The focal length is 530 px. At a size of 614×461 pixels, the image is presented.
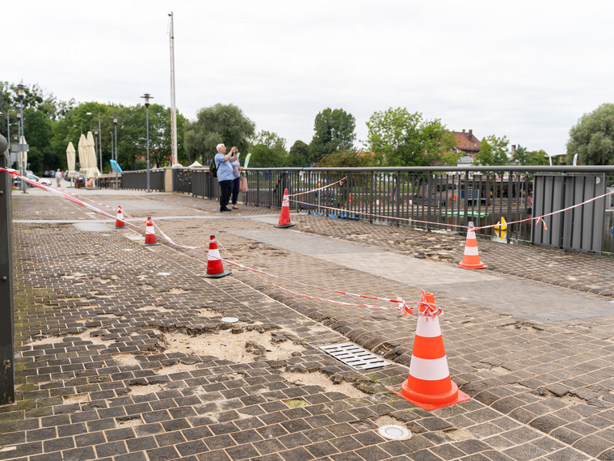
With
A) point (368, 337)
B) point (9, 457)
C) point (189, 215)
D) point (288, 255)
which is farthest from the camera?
point (189, 215)

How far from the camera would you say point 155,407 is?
3400 mm

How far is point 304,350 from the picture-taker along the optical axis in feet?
14.8

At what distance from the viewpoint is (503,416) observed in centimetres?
335

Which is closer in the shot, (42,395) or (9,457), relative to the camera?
(9,457)

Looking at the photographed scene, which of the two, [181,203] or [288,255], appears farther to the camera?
[181,203]

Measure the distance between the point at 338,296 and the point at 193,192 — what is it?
1998 cm

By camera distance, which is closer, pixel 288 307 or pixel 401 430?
pixel 401 430

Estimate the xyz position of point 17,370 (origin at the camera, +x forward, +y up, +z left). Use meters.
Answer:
(3.94, -1.03, 2.12)

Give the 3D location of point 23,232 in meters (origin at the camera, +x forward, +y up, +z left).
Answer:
(11.71, -0.04, 6.19)

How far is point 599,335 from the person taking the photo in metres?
4.86

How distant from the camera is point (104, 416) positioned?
325 centimetres

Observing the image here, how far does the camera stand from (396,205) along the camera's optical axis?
1359 cm

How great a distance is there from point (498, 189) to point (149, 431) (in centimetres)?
970

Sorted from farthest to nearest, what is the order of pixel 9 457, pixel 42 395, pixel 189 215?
pixel 189 215 → pixel 42 395 → pixel 9 457

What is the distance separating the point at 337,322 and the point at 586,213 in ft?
19.4

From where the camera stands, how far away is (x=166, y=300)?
20.1 feet

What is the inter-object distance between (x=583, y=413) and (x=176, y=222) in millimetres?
12070

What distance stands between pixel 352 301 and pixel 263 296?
3.53 ft

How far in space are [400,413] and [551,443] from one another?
0.87 metres

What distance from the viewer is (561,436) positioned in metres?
3.07

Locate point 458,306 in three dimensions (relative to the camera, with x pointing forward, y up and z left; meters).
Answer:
(5.91, -0.85, -1.68)

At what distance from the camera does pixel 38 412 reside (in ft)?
10.8
